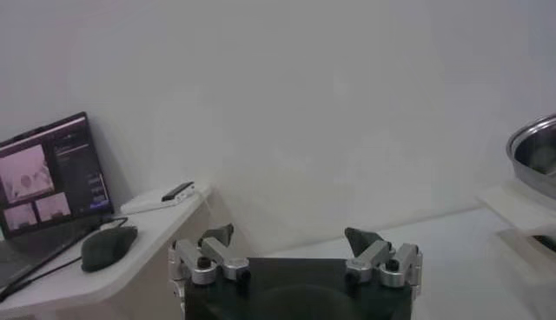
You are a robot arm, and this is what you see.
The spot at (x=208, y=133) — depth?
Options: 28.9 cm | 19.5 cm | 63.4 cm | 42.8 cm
63.4 cm
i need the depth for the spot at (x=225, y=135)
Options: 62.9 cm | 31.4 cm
62.9 cm
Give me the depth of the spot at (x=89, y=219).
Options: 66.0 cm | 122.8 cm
66.0 cm
